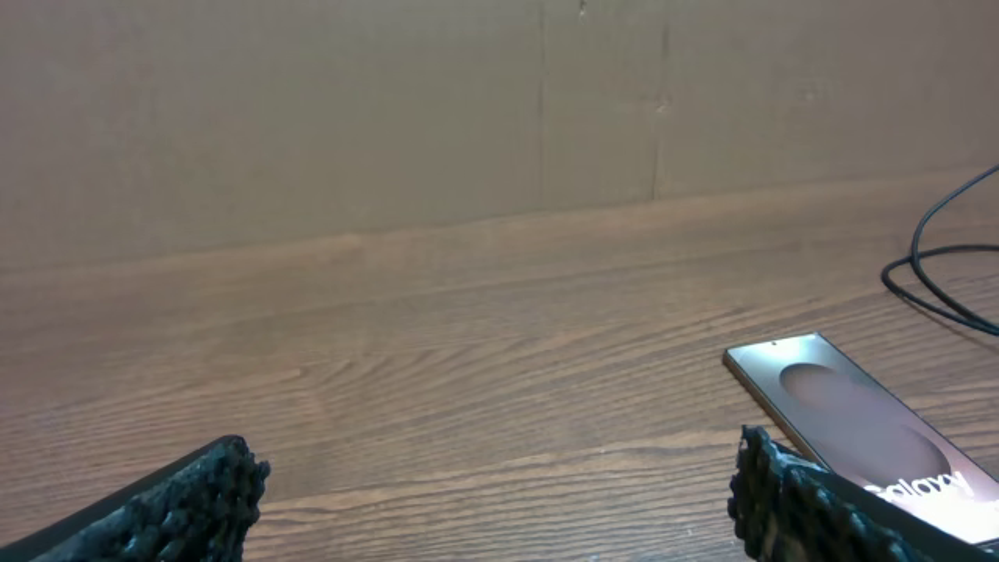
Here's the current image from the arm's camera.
### How far ahead along the tool axis is the phone @ (851, 426) from the TCP (inches)? Digits only.
6.5

### how much do we shift the wrist sideways to center the fingers on the phone @ (851, 426)
(Unit: inches) Digits only. Positive means right.
8.4

